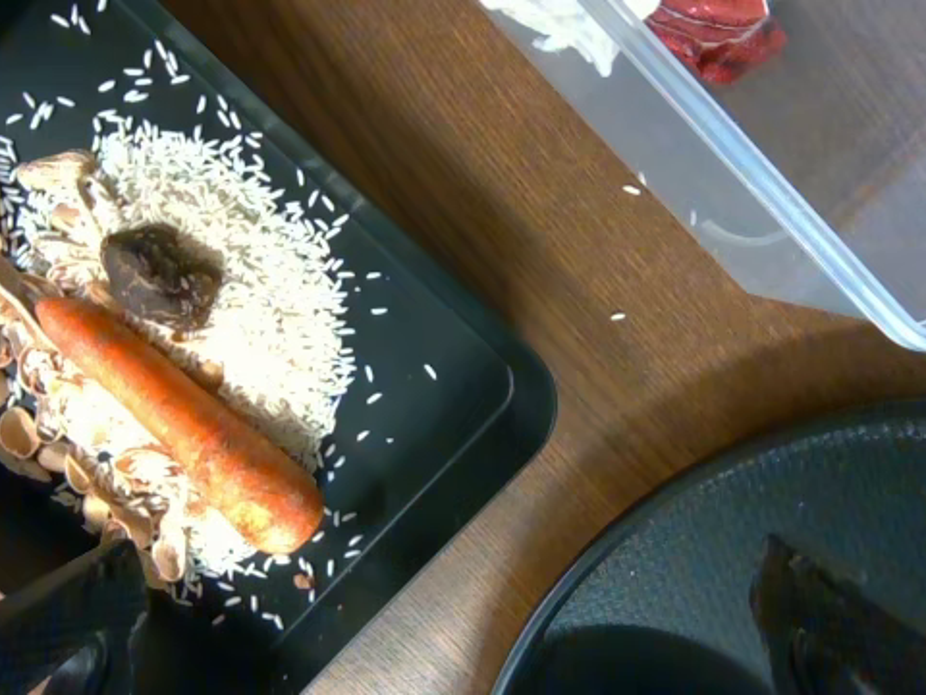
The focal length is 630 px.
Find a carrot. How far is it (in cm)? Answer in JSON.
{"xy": [257, 489], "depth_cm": 22.2}
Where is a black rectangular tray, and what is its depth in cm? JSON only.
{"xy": [460, 425], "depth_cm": 25.3}
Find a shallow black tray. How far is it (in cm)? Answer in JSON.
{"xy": [913, 491], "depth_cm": 26.2}
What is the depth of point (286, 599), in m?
0.26
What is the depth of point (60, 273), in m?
0.23
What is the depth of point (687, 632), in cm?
26.7
